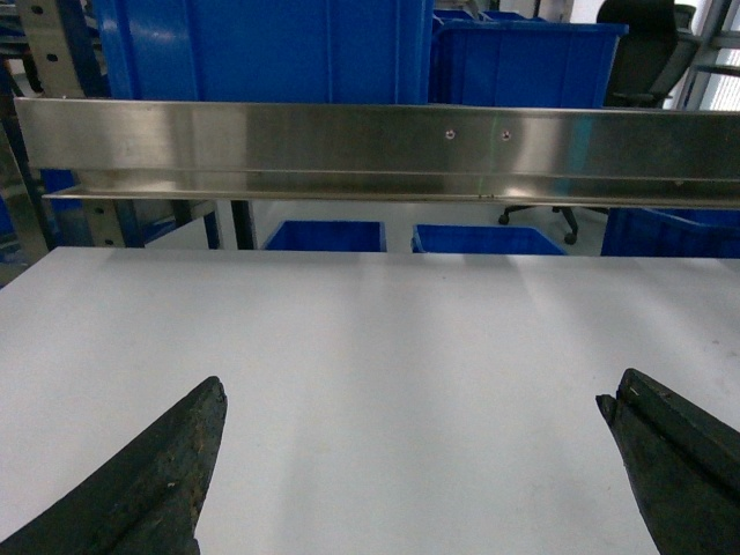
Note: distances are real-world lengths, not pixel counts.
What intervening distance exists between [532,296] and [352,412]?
0.838ft

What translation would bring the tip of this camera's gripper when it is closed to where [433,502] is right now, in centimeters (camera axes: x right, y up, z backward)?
(2.4, -11.3, -19.4)

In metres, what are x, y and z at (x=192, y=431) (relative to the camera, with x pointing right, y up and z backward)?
(-0.034, -0.026, -0.083)

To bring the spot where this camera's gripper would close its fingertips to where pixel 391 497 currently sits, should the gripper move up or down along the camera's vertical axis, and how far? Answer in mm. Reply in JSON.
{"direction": "down", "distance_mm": 111}

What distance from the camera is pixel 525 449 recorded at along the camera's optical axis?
1.091ft

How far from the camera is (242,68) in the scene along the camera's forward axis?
0.46 m

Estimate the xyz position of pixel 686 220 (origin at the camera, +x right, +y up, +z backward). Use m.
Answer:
(0.569, 0.127, -0.864)

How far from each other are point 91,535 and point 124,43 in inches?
20.09

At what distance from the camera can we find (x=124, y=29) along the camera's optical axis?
1.440ft

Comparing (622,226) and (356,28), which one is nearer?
(356,28)

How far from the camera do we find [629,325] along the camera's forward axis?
468 millimetres

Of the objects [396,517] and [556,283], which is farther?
[556,283]

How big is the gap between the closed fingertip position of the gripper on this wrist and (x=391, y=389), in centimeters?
28.7

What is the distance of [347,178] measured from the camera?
0.50 metres

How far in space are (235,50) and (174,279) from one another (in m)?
0.25

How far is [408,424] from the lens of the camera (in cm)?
35.0

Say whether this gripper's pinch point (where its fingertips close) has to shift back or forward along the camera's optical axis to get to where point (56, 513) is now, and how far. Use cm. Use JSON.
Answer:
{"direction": "back", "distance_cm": 3.6}

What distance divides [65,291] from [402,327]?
0.36m

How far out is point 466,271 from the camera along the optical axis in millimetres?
553

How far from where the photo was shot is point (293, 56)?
1.472ft

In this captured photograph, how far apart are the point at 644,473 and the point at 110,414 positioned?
14.69 inches

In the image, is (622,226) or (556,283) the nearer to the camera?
(556,283)

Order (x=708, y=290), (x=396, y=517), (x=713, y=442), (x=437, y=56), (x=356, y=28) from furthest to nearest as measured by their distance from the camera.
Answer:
(x=437, y=56)
(x=708, y=290)
(x=356, y=28)
(x=396, y=517)
(x=713, y=442)

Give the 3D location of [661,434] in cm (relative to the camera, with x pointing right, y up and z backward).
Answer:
(5.2, -2.7, -8.7)

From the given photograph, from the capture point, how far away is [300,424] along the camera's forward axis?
34.6 cm

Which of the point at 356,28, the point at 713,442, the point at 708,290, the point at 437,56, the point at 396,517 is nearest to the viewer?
the point at 713,442

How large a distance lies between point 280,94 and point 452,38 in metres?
0.58
